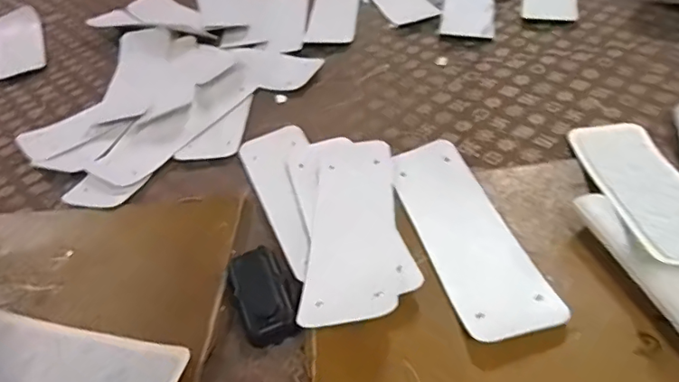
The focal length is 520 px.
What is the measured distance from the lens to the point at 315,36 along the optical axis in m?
0.914

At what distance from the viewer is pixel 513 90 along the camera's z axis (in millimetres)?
721

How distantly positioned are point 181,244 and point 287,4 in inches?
24.69

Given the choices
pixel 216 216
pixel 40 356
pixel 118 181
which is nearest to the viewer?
pixel 40 356

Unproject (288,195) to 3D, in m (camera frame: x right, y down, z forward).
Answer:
(-0.058, 0.005, 0.610)

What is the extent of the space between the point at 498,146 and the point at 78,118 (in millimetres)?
616

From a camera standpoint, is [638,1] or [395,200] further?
[638,1]

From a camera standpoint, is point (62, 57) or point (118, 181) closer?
point (118, 181)

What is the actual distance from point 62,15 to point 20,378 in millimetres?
900

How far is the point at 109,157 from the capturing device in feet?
2.391

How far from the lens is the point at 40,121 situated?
842mm

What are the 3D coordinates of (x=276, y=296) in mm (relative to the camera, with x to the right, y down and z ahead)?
(-59, 99, 496)

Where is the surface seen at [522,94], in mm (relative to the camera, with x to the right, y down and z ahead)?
(252, -133, 711)

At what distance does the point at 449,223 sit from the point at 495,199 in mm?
68

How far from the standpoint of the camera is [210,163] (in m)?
0.693

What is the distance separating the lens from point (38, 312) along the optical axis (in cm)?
54.1

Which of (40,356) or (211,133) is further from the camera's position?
(211,133)

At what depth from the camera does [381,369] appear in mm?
437

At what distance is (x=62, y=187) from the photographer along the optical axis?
2.270 feet

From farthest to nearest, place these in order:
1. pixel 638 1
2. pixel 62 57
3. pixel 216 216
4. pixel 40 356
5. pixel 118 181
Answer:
pixel 62 57 → pixel 638 1 → pixel 118 181 → pixel 216 216 → pixel 40 356

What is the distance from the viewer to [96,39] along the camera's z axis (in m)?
1.023

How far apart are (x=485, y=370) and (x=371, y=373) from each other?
0.305 ft

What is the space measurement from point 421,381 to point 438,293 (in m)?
0.078
